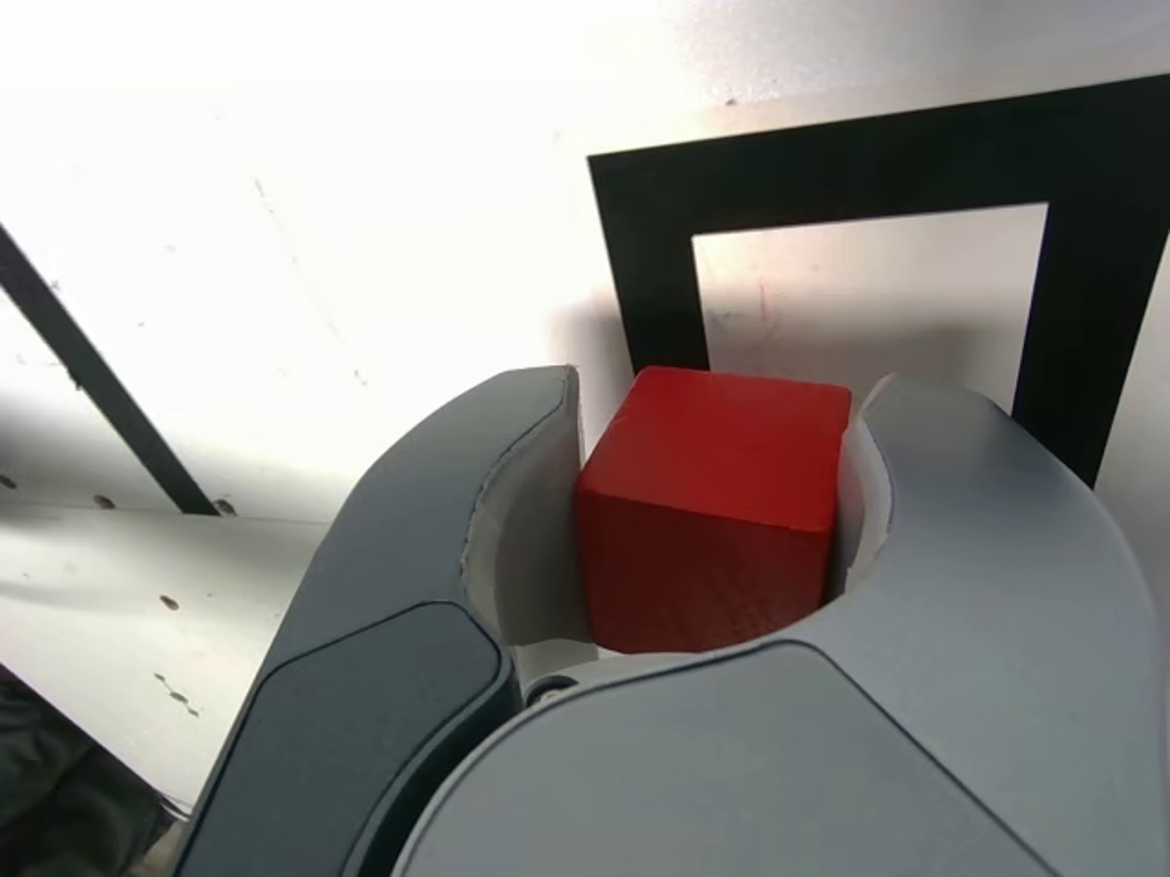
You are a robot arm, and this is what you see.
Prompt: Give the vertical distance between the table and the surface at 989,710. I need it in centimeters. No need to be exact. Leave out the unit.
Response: 10

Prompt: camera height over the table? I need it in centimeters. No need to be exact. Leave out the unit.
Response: 13

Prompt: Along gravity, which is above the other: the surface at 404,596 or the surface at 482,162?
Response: surface at 404,596

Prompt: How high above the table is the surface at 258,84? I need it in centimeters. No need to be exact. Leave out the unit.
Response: 0

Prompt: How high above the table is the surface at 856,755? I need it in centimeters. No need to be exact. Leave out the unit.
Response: 10

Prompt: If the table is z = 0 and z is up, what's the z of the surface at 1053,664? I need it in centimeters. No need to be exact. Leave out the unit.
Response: 9

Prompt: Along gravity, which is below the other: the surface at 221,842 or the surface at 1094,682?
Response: surface at 1094,682

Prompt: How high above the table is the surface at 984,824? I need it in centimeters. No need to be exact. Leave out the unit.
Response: 11

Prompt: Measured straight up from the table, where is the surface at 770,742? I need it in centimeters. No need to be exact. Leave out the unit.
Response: 11

